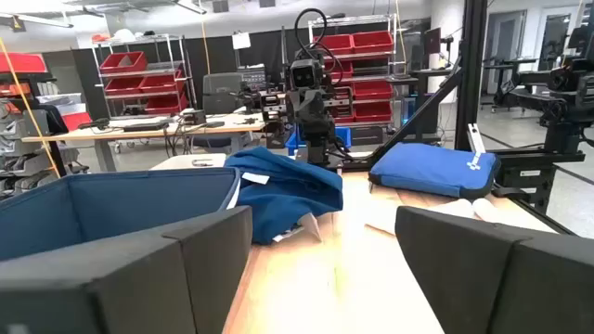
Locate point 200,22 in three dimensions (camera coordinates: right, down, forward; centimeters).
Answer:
(-141.1, -210.6, 427.6)

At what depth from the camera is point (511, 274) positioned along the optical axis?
6.3 centimetres

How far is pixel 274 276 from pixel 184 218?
0.165 m

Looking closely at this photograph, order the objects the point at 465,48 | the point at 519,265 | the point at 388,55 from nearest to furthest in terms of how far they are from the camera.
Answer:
the point at 519,265 < the point at 465,48 < the point at 388,55

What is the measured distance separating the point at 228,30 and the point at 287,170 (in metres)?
4.388

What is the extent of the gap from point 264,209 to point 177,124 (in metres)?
1.917

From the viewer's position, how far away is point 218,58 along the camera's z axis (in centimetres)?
435.1

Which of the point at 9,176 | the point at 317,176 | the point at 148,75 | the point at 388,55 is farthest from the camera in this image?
the point at 148,75

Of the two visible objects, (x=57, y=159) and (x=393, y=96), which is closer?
(x=57, y=159)

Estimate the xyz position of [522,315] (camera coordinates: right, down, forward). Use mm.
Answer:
(46, 30, 61)

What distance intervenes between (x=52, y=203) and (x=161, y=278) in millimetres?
485

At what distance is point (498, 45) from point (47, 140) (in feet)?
17.086

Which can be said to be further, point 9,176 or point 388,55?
point 388,55

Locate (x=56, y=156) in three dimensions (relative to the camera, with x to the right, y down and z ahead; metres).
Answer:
(-1.965, -0.107, 2.400)

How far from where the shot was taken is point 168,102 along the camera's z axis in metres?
4.195

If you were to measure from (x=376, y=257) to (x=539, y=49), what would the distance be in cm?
511.3

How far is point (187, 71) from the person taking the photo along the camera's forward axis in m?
4.375

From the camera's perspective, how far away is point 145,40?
4.193 meters

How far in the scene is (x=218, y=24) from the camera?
427.2cm

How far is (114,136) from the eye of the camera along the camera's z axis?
6.603 feet

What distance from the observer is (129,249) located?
0.182ft

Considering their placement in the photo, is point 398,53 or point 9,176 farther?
point 398,53

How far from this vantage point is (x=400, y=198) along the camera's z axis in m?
0.601
